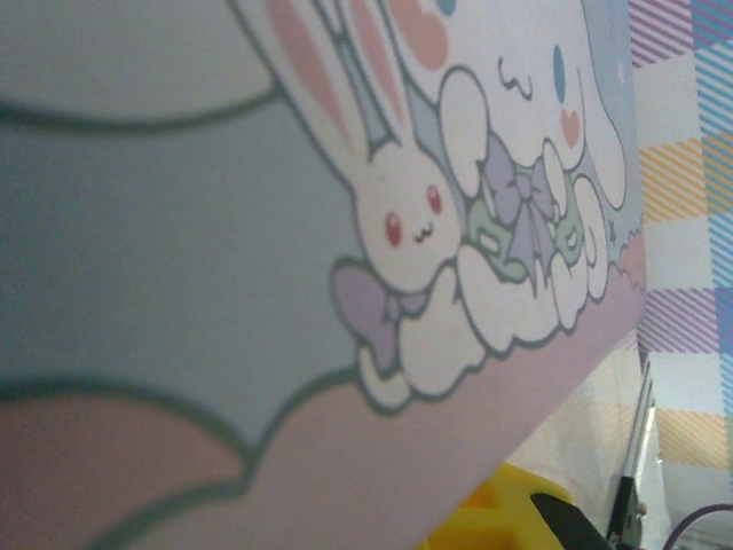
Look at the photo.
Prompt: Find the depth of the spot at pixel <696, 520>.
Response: Around 63.3 centimeters.

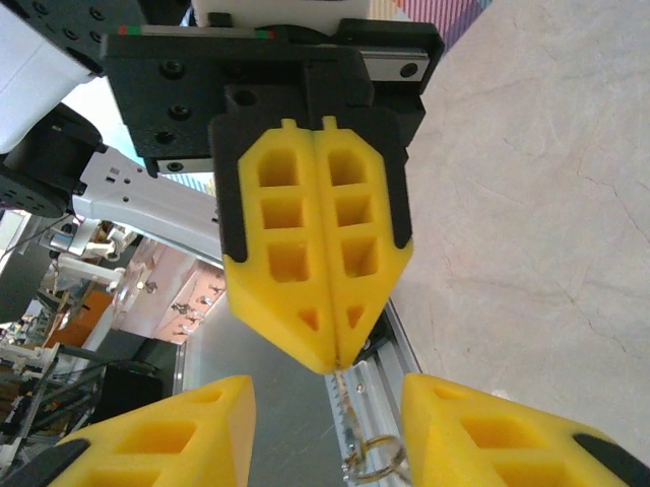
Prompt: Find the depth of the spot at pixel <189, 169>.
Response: Around 15.2 centimeters.

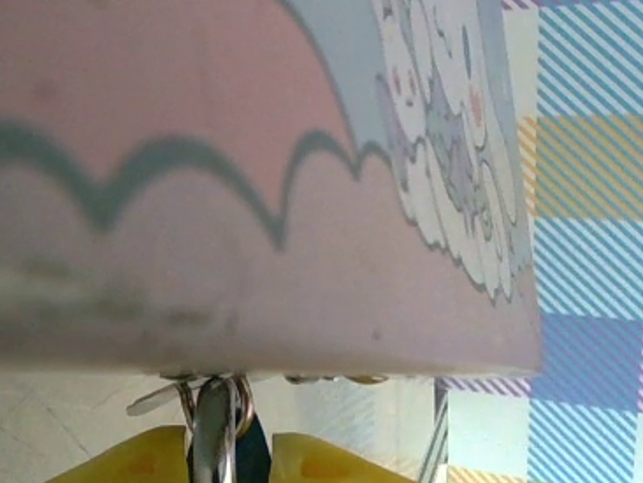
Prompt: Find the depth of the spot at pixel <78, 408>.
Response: Around 16.1 centimeters.

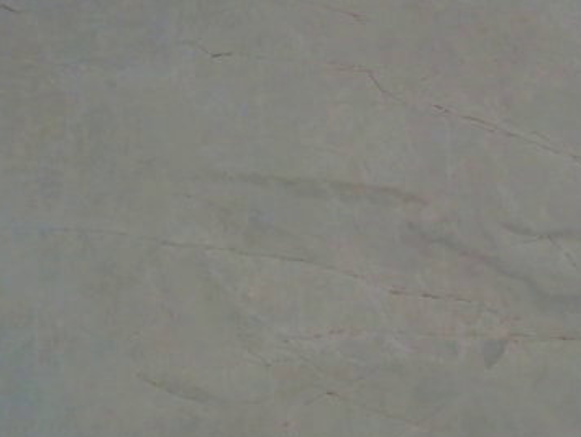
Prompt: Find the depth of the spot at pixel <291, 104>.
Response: Around 26.2 centimeters.

